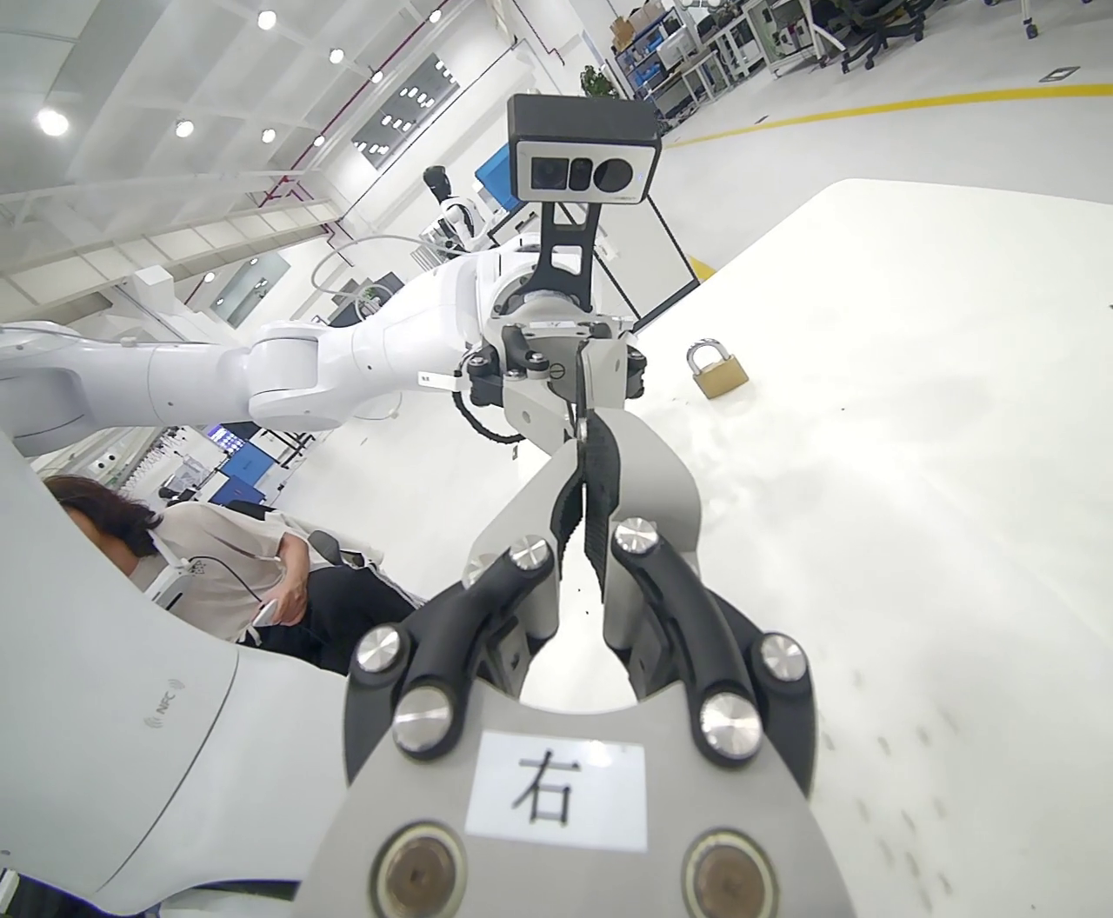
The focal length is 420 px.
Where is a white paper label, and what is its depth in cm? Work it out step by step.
Position in the image: (535, 788)
Edges: (473, 782), (646, 800)
Size in pixels = √((646 − 473)² + (800 − 782)²) = 174 px
Physical size ≈ 2.3 cm
Distance from the camera = focal length × physical size ÷ size in pixels = 420 × 2.3 ÷ 174 = 5.6 cm
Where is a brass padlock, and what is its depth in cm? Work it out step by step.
Position in the image: (720, 377)
Edges: (695, 379), (731, 355)
Size in pixels = √((731 − 695)² + (379 − 355)²) = 43 px
Physical size ≈ 4.0 cm
Distance from the camera = focal length × physical size ÷ size in pixels = 420 × 4.0 ÷ 43 = 39.1 cm
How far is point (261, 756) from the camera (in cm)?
31.8
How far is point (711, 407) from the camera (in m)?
0.419
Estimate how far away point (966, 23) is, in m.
2.274
